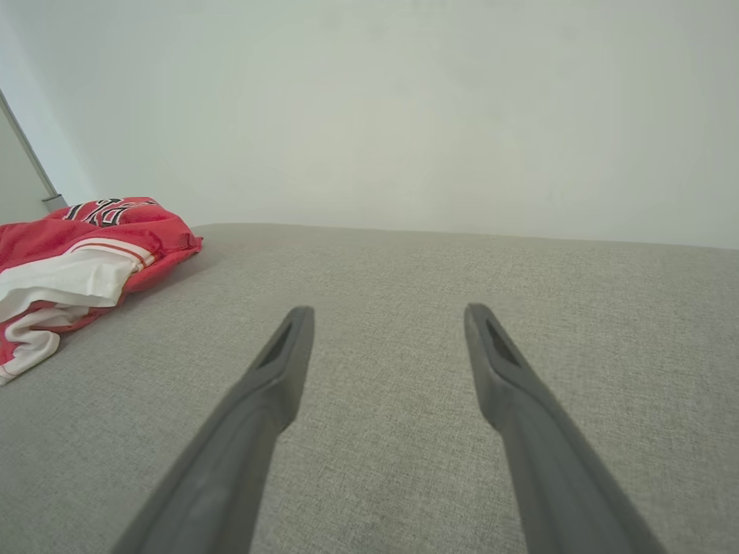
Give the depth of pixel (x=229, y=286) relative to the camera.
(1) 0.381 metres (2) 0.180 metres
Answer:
(1) 0.381 metres
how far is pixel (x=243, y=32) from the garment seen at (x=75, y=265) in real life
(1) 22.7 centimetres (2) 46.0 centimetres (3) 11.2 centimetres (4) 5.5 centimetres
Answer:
(2) 46.0 centimetres
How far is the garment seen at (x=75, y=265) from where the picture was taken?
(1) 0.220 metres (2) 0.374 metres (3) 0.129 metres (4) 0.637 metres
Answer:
(2) 0.374 metres
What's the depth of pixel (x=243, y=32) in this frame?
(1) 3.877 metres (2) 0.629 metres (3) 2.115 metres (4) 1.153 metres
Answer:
(2) 0.629 metres
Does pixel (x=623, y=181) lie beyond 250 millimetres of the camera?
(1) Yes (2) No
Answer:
(1) Yes
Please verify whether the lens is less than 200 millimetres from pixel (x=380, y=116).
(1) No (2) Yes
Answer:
(1) No
